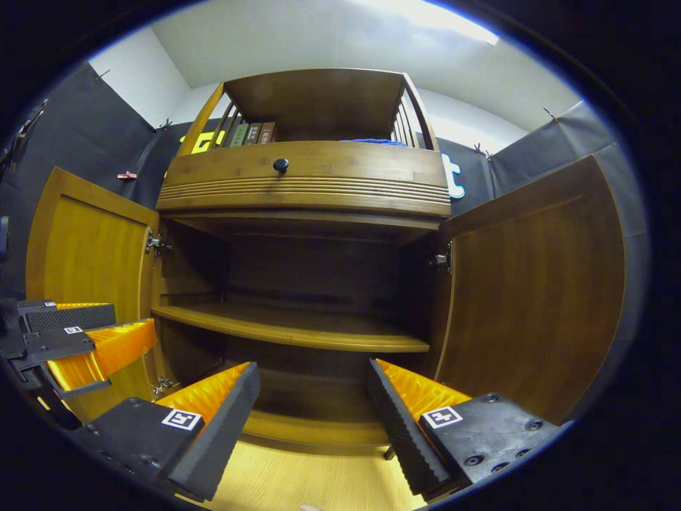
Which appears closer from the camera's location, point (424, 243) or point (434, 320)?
point (434, 320)

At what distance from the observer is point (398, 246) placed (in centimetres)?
68.7

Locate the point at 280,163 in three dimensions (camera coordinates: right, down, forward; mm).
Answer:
(-95, -174, 338)

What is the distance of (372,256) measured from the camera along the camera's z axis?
29.23 inches

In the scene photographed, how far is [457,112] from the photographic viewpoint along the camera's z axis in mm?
1136

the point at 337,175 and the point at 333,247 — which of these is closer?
the point at 337,175

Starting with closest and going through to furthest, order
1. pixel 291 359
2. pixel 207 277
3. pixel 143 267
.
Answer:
pixel 143 267 < pixel 207 277 < pixel 291 359

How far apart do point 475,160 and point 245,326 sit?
137.7 centimetres

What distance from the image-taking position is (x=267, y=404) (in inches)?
18.85

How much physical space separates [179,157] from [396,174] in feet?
1.490

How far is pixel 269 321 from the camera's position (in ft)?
1.480

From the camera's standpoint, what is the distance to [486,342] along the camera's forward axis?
8.26 inches

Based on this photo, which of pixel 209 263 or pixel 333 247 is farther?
pixel 333 247

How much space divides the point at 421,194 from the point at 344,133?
0.623m

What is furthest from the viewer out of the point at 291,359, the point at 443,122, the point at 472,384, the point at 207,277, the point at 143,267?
the point at 443,122

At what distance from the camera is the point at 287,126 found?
29.41 inches

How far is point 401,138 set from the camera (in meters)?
0.660

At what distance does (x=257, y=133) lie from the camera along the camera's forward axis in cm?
62.1

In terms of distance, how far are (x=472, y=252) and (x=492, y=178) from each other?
3.666 feet

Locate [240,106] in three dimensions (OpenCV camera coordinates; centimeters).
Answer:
(-33.5, -62.1, 59.8)

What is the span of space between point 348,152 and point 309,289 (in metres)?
0.494

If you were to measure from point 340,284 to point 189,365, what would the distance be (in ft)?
1.805

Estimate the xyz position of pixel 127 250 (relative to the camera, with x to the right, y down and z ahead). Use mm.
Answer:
(-367, -13, 265)
